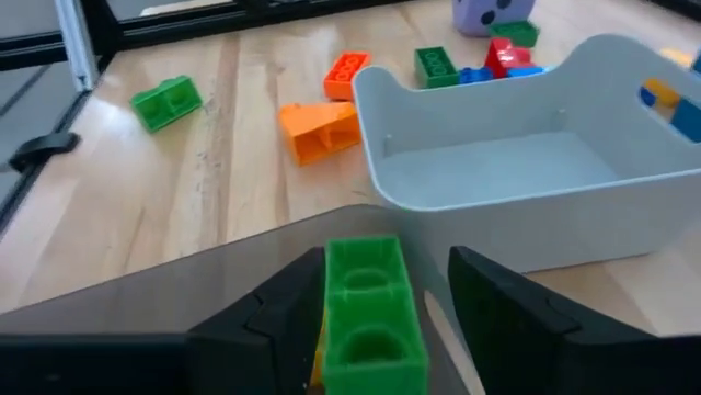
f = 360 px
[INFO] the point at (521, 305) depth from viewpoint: 6.7 cm
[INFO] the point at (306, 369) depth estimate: 8.1 cm
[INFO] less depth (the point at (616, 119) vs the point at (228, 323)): the point at (228, 323)
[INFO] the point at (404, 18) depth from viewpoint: 50.3 cm
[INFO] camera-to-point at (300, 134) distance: 28.4 cm
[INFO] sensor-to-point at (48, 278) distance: 24.7 cm
